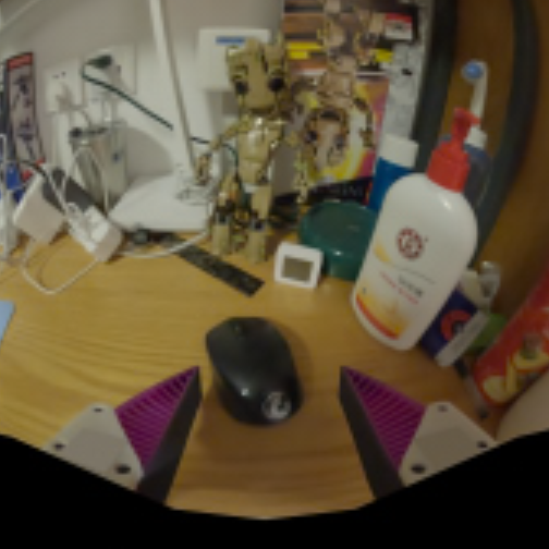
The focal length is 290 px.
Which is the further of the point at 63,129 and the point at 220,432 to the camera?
the point at 63,129

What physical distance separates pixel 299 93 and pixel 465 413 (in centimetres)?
38.7

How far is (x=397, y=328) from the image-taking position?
22.2 centimetres

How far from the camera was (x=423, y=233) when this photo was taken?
0.17m

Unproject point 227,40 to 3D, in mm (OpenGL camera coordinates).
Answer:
(-54, 278, -252)

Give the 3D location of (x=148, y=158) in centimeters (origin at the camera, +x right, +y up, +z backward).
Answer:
(-19.9, 18.3, -39.7)

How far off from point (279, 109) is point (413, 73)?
7.64 inches

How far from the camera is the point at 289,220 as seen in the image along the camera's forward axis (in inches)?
14.42

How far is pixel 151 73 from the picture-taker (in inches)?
12.00

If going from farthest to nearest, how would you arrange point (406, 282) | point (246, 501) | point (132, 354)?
point (132, 354)
point (406, 282)
point (246, 501)

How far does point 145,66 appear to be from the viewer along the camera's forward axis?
0.29 m

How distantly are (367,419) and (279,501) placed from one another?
0.11 metres

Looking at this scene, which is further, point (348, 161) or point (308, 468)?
point (348, 161)

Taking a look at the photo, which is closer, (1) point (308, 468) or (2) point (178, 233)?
(1) point (308, 468)

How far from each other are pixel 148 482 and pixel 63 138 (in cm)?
51.3

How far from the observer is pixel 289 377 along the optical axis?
0.19 metres

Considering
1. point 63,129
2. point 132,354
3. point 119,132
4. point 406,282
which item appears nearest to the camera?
point 406,282

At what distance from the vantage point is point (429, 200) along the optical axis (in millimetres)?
158

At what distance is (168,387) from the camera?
5.05 inches

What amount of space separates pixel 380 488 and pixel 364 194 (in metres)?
0.39

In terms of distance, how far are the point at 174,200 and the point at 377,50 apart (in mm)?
334

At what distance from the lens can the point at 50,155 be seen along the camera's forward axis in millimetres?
354

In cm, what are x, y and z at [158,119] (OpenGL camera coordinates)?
(-14.6, 19.5, -30.1)
